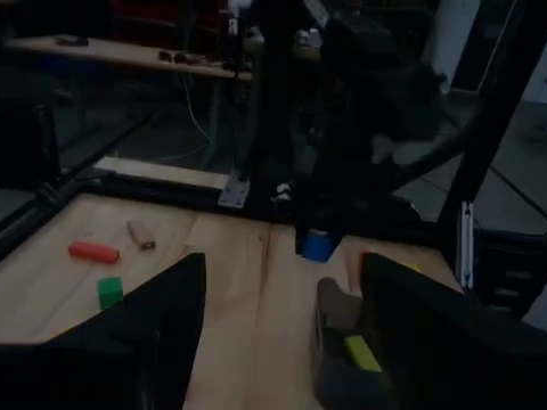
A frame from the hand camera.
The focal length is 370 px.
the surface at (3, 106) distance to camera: 2.11 m
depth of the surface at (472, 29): 4.64 m
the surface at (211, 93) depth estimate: 3.10 m
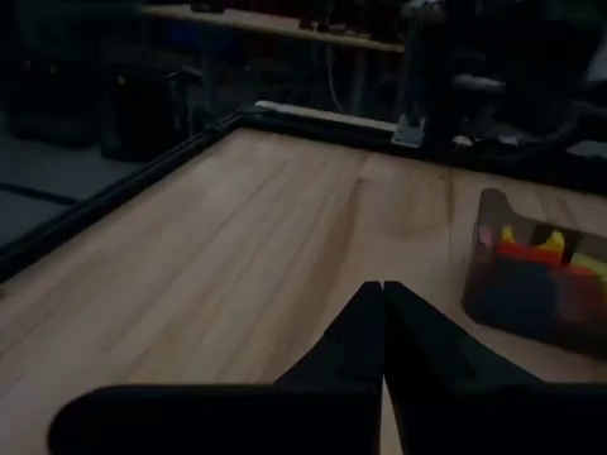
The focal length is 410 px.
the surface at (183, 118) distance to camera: 2.56 m
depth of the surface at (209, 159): 0.64 m
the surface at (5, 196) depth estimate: 2.21 m
